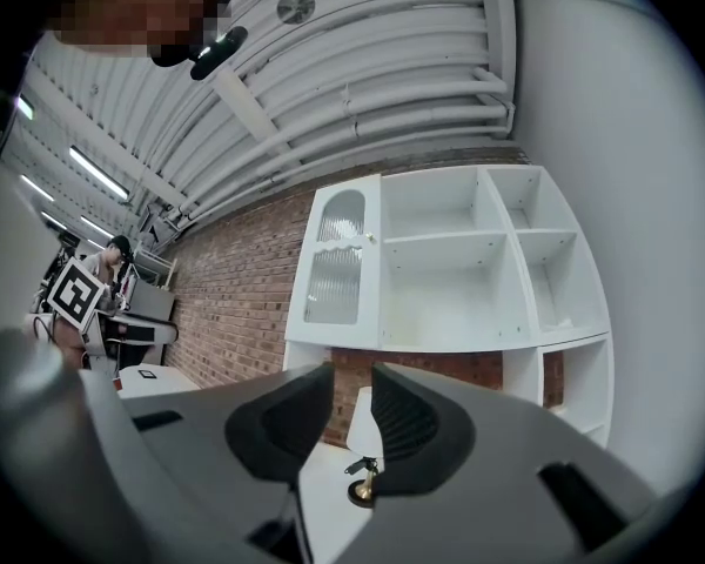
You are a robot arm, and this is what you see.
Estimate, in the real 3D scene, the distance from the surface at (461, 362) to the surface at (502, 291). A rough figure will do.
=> 316 millimeters
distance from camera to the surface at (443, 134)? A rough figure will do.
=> 918 millimeters
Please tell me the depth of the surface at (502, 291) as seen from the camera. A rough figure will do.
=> 487 millimeters
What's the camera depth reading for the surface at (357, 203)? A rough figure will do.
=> 638 millimeters
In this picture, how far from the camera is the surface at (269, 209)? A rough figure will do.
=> 1484 millimeters
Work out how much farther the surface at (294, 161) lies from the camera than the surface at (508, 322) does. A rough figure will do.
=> 784 millimeters
